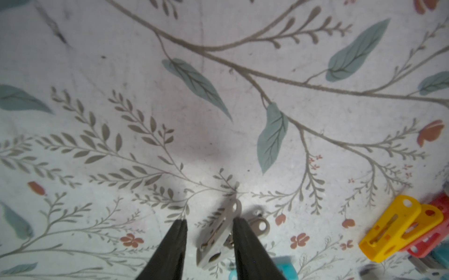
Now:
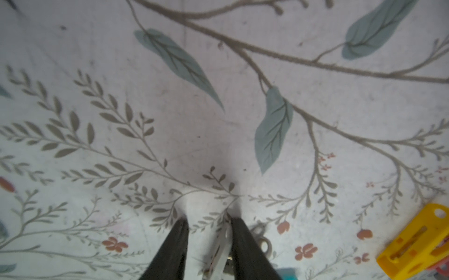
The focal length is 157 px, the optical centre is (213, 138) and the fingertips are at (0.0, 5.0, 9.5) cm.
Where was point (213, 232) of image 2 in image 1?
[219, 225]
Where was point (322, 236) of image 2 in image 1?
[313, 226]
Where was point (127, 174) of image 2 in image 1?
[148, 176]
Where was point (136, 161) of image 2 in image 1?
[156, 165]
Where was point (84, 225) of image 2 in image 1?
[105, 223]
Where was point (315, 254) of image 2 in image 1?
[307, 242]
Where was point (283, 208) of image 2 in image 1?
[280, 203]
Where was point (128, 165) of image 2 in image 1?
[149, 168]
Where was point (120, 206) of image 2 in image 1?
[139, 205]
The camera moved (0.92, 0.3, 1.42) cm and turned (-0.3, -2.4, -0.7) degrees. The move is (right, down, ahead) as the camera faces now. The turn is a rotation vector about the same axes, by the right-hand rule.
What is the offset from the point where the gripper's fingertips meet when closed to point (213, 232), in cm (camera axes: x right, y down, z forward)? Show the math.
Same point in image 1: (219, 225)
Lens distortion: small
Corrected for the turn = (219, 225) rotated by (0.3, 2.4, 0.7) degrees = (225, 224)
Disparity in x = 225 − 213 = 12 px
Pixels from centre = 225 − 213 = 12 px
Depth = (focal length × move right − pixels from centre × move ahead) / disparity = (157 × 0.92 − 12 × 1.42) / 12 = (144.44 − 17.04) / 12 = 127.4 / 12 = 10.6 cm
Right of the camera ≈ 0.0 cm
Down from the camera ≈ 5.9 cm
Offset = (right, down, depth) − fingertips = (0.0, 5.9, 10.6) − (0.0, 5.0, 9.5) = (0.0, 0.9, 1.1) cm
Between the fingers? maybe
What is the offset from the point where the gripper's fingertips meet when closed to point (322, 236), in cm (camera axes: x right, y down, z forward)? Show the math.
Same point in image 1: (313, 226)
Lens distortion: small
Corrected for the turn = (313, 226) rotated by (0.3, 2.4, 0.7) degrees = (321, 229)
Disparity in y = 229 − 236 = -7 px, too small to triangulate
Depth ≈ 10.7 cm
Right of the camera ≈ 7.4 cm
Down from the camera ≈ 6.2 cm
Offset = (right, down, depth) − fingertips = (7.4, 6.2, 10.7) − (0.0, 5.0, 9.5) = (7.4, 1.2, 1.2) cm
Between the fingers? no
